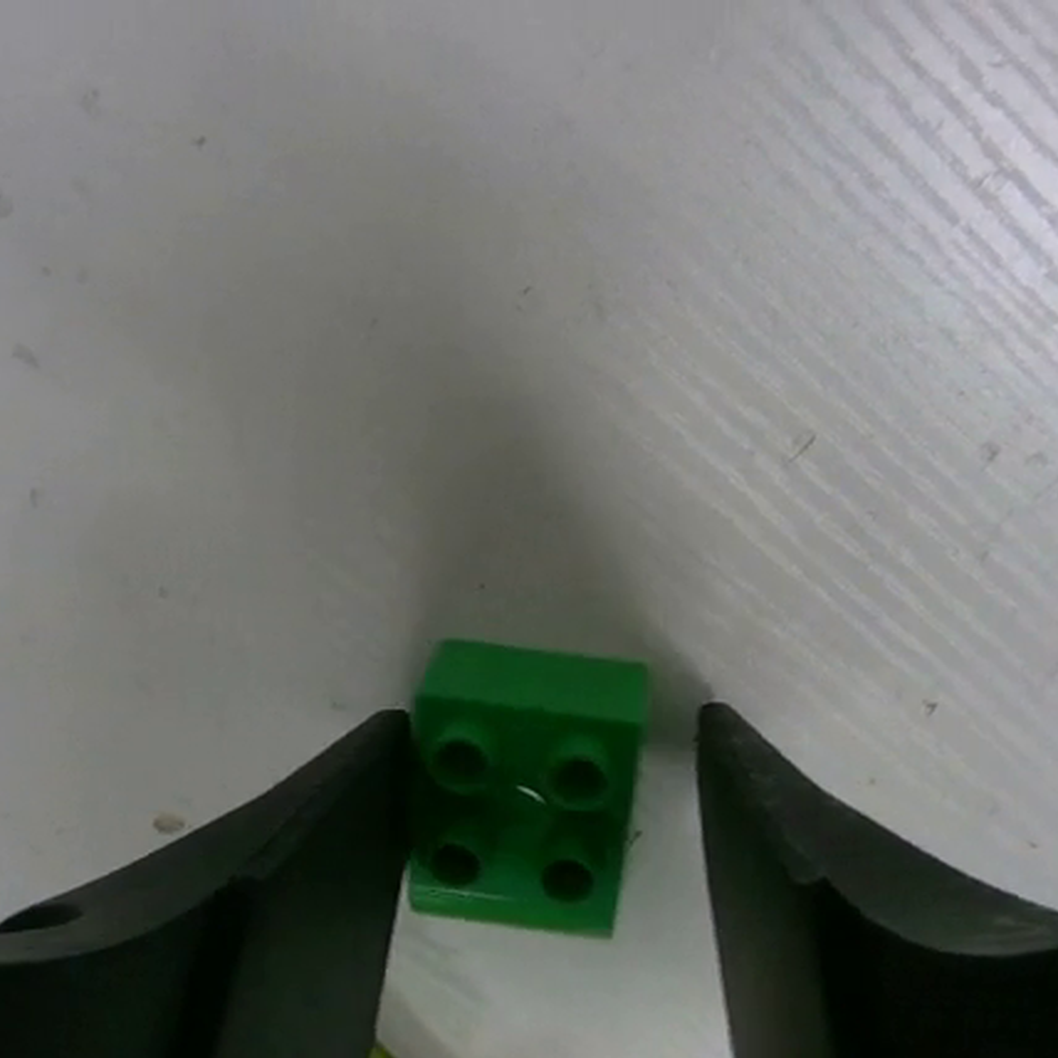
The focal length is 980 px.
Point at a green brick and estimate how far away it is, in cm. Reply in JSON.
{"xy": [525, 735], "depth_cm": 13.2}
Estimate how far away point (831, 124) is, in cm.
11.8
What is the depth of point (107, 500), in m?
0.144
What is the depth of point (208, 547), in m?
0.145
